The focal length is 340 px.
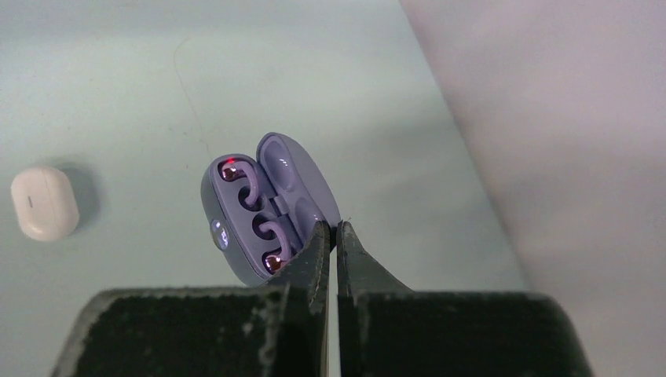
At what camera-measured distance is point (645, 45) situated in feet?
1.139

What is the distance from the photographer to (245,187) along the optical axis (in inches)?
5.93

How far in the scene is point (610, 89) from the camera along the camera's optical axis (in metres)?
0.379

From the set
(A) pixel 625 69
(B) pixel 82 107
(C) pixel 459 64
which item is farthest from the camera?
(C) pixel 459 64

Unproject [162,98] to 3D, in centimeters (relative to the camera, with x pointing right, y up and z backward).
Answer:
(-19.3, 10.2, -37.4)

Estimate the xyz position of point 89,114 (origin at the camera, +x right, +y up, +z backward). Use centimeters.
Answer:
(-24.9, 7.7, -33.8)

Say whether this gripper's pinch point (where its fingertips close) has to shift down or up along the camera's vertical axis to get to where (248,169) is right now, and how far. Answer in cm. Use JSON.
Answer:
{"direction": "up", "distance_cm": 2.6}

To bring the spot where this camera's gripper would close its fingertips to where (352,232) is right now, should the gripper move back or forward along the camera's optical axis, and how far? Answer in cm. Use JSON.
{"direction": "back", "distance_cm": 2.0}

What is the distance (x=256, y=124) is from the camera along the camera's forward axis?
16.19 inches

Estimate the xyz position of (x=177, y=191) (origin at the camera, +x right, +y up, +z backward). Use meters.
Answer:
(-0.164, -0.001, -0.349)

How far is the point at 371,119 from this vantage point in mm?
488

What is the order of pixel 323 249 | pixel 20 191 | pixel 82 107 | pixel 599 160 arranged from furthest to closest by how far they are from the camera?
pixel 599 160 → pixel 82 107 → pixel 20 191 → pixel 323 249

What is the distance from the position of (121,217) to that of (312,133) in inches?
9.24

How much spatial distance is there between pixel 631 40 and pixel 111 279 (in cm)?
57.2

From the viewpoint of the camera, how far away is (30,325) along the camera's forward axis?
0.890 ft

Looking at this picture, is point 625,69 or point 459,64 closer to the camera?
point 625,69

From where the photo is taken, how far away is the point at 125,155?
0.340m

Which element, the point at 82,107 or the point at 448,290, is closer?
the point at 82,107

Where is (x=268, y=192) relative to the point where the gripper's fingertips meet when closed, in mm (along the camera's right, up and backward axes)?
(-30, 16, -2)

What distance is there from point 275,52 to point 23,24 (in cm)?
26.2

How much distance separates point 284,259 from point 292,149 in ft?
0.160

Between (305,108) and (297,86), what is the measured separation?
0.115ft

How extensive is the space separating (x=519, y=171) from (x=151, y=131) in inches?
19.08

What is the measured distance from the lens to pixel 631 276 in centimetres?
40.1

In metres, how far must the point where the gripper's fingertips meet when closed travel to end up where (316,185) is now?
0.021

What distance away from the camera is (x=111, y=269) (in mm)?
305

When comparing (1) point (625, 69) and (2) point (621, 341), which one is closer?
(1) point (625, 69)
